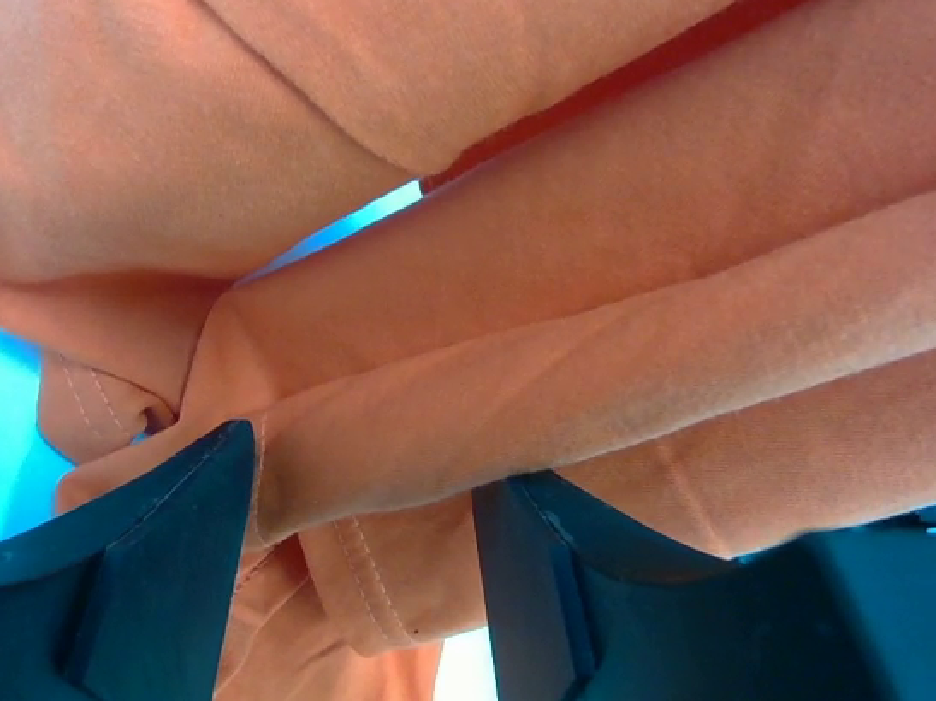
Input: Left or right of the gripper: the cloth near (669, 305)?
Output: right
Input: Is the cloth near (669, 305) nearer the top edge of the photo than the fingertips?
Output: yes
